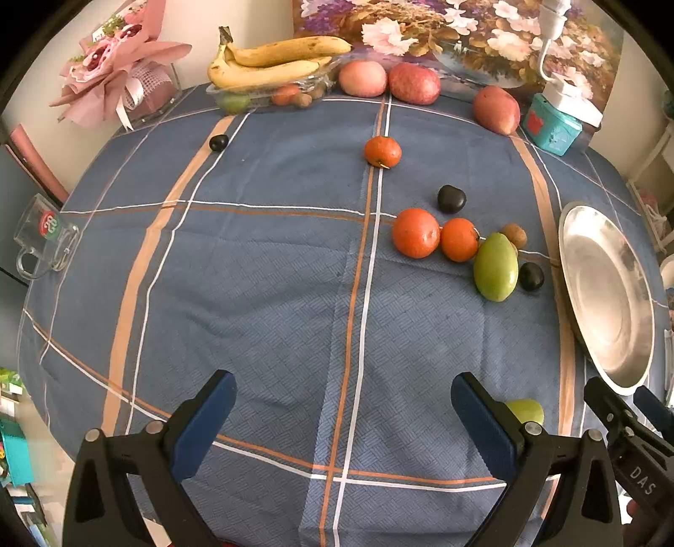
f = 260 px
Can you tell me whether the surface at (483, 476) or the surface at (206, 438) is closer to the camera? the surface at (206, 438)
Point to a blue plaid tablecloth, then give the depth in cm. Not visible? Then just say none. (261, 295), 20.1 centimeters
